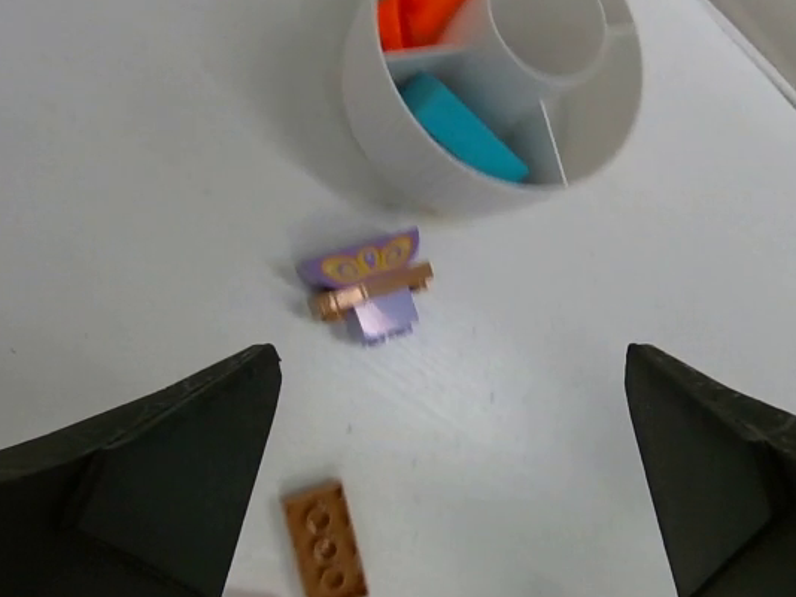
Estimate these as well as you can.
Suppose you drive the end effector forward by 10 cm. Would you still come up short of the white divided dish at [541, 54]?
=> Yes
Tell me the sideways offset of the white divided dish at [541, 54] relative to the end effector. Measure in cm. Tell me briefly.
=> Best guess: 4.2 cm right.
